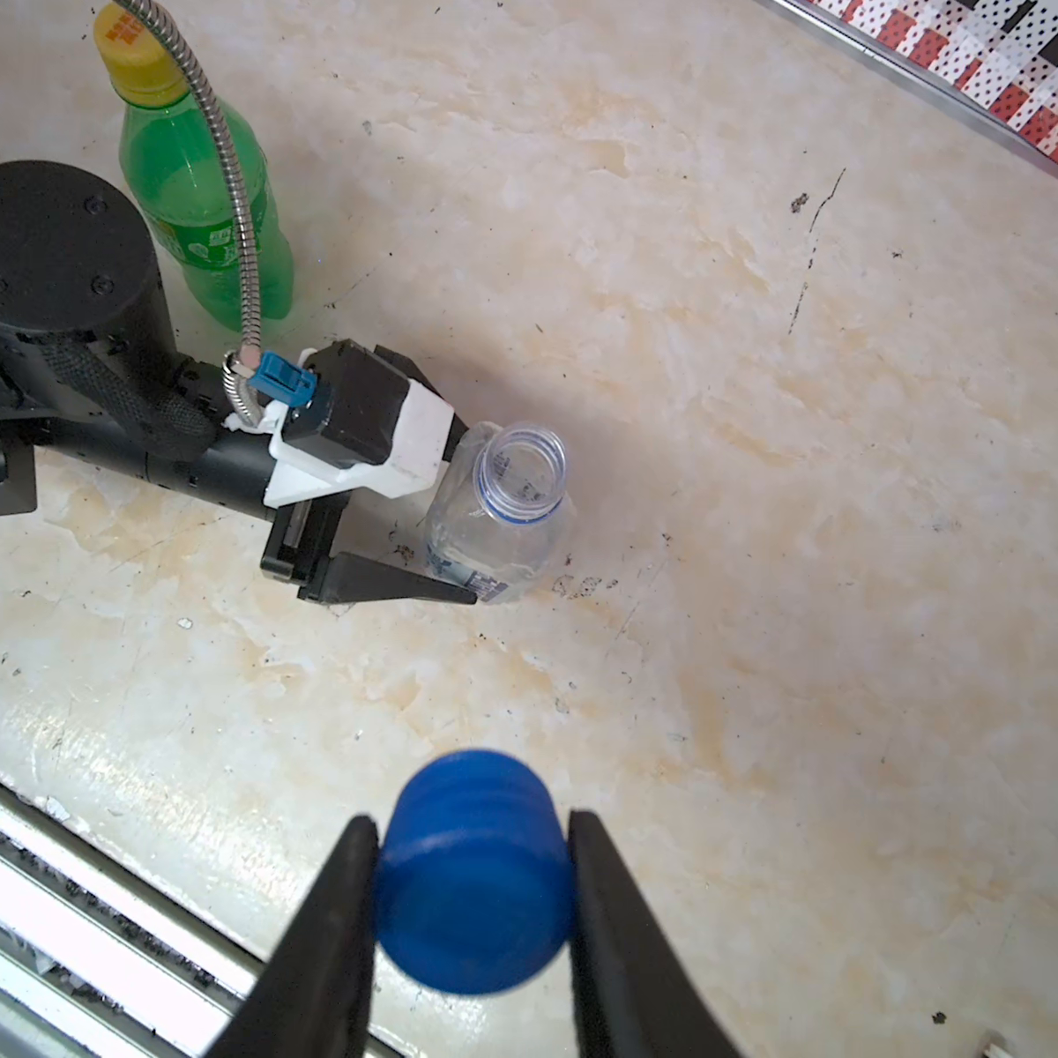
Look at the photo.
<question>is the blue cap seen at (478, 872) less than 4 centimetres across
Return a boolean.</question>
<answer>true</answer>
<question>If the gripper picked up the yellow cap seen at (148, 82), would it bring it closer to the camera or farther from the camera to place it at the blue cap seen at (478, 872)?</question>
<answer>closer</answer>
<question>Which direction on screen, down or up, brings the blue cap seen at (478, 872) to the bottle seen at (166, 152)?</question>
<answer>up</answer>
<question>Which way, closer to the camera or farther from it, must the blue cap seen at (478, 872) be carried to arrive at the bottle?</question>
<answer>farther</answer>
